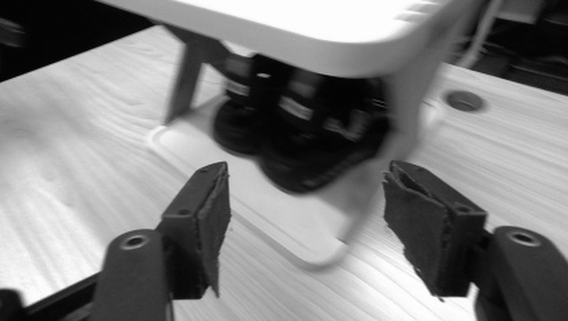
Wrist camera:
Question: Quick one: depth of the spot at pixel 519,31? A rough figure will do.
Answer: 1678 millimeters.

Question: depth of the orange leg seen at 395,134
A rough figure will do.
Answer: 193 millimeters.

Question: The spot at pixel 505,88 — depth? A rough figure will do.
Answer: 376 millimeters.

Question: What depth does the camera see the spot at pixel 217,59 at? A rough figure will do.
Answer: 339 millimeters.

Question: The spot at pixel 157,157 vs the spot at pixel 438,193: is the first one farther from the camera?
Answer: Yep.

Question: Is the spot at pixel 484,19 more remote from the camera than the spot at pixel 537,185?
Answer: Yep.

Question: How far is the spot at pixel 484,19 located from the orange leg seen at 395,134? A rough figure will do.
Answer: 1869 millimeters.

